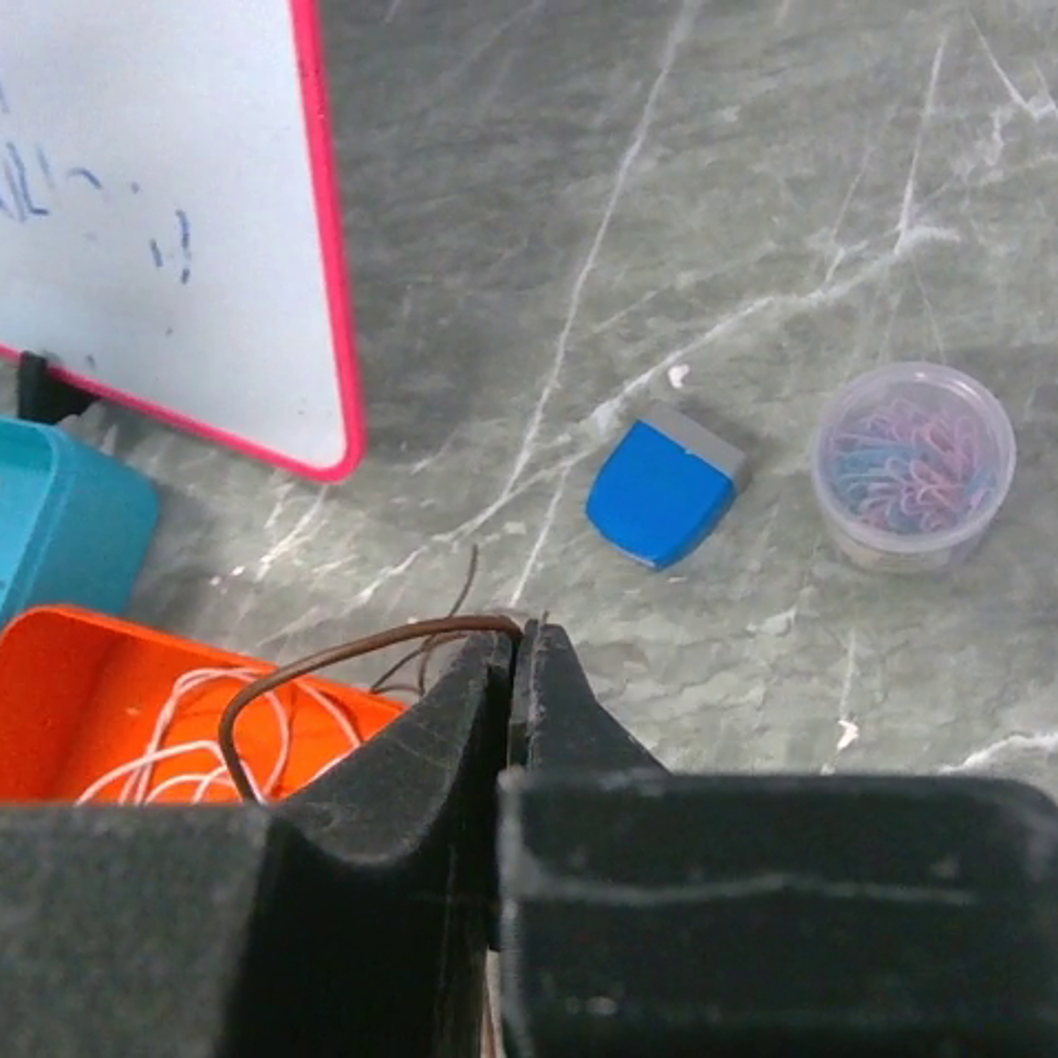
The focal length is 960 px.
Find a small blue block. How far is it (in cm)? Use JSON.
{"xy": [671, 474], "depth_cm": 34.0}
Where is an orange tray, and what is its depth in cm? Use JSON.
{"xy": [80, 673], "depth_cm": 38.4}
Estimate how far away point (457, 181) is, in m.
0.427
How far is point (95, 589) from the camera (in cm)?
39.1
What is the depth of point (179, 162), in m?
0.307
